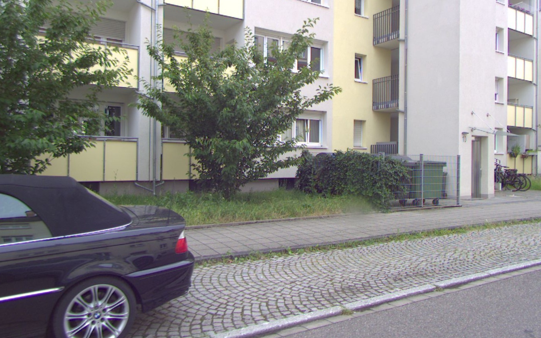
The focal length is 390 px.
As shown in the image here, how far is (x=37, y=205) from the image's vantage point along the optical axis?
3061 millimetres

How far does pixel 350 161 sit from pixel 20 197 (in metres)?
9.33

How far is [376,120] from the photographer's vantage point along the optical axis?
17.8 meters

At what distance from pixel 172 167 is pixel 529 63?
23714mm

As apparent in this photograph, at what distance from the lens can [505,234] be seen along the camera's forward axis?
27.6 ft

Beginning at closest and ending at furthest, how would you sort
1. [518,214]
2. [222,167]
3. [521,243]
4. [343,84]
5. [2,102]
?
[2,102] → [521,243] → [222,167] → [518,214] → [343,84]

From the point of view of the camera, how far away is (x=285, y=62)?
30.7 ft

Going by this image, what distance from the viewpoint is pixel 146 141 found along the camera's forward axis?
40.3ft

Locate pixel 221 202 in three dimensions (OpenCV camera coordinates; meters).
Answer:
(-1.16, 0.75, 9.28)

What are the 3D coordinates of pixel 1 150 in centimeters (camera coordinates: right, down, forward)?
(-499, -33, 708)

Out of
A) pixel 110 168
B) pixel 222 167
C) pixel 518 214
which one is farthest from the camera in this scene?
pixel 110 168

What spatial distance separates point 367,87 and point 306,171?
20.9ft

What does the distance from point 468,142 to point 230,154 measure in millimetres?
10709

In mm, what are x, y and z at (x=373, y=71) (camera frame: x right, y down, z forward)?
(4540, -4175, 17603)

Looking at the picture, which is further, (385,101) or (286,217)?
(385,101)

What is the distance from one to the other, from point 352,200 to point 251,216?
10.7 ft

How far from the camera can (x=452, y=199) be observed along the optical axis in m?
13.0

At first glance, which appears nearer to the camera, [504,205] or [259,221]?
[259,221]

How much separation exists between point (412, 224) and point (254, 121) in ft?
14.3

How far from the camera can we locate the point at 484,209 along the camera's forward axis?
37.0ft

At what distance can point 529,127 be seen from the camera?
29.7 m

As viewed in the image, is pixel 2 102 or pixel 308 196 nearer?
pixel 2 102

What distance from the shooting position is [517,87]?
84.1 ft
